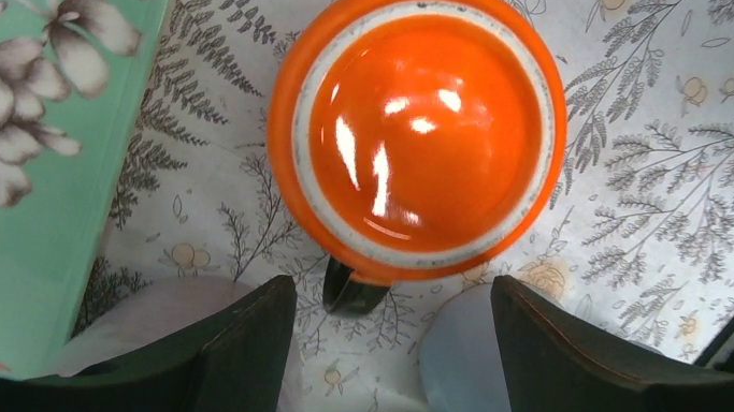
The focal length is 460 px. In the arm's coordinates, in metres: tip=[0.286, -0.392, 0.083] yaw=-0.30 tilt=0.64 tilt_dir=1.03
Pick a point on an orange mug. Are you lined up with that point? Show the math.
Orange mug: at (418, 108)
Going straight down, the gripper lands at: (373, 225)
Error right in the picture ≈ 0.003 m
Error up in the picture ≈ 0.053 m
Picture right, in the arm's axes = (cos(yaw), sin(yaw)) = (cos(-0.30), sin(-0.30)) = (0.955, -0.296)
Picture up, in the arm's axes = (-sin(yaw), cos(yaw)) = (0.296, 0.955)
Move = error right × picture right + error up × picture up = 0.003 × (0.955, -0.296) + 0.053 × (0.296, 0.955) = (0.019, 0.050) m
Goal = tip + move = (0.286, -0.392) + (0.019, 0.050) = (0.305, -0.342) m
Distance to move = √(0.019² + 0.050²) = 0.053 m
Lined up (within 0.02 m)? 0.053 ≥ 0.02, so no
